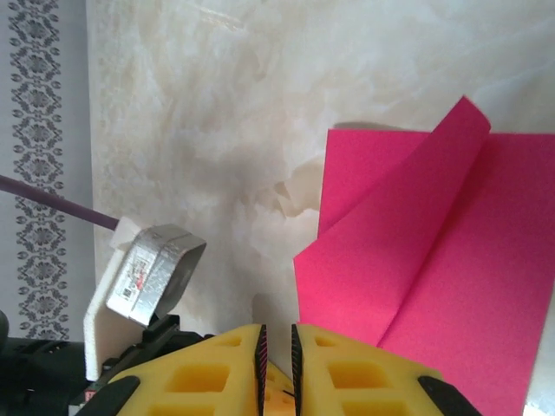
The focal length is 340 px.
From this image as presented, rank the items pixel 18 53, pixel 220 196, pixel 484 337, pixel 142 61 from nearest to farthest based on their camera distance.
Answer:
pixel 484 337 → pixel 220 196 → pixel 142 61 → pixel 18 53

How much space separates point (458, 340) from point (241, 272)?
0.458ft

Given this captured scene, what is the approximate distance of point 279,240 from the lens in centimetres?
19.5

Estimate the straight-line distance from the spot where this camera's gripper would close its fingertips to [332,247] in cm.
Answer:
5.9

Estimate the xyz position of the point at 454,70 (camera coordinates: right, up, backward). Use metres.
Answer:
(0.062, 0.050, -0.118)

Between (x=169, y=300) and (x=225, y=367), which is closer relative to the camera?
(x=225, y=367)

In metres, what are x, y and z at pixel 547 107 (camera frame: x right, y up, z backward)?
(0.079, 0.031, -0.099)

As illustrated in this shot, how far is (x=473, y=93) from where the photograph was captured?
0.114 metres

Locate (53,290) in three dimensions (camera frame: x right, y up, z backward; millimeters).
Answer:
(-390, -137, -587)

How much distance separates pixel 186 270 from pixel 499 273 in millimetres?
136

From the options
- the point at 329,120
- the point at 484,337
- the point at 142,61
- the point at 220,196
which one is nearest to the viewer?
the point at 484,337

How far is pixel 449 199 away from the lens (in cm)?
11.0

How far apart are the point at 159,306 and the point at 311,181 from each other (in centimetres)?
9.6

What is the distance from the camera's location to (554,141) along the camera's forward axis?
0.098m

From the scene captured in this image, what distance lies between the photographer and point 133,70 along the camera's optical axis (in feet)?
1.275

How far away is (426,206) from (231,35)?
182 mm

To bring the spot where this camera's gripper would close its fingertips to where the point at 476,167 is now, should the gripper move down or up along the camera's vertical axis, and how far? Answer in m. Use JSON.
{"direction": "up", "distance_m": 0.050}

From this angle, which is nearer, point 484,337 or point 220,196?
point 484,337

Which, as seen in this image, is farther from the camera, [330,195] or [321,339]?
[330,195]

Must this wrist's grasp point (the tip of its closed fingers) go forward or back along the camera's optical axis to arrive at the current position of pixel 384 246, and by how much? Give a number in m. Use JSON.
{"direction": "forward", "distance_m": 0.032}

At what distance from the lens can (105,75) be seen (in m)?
0.490

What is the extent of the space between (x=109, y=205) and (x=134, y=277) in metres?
0.377

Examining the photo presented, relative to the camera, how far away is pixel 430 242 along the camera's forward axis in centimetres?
11.4

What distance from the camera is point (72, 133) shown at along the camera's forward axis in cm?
61.0

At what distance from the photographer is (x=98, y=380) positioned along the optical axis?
0.529 feet

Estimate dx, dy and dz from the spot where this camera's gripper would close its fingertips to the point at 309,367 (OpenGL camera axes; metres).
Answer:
(0.006, 0.005, 0.026)
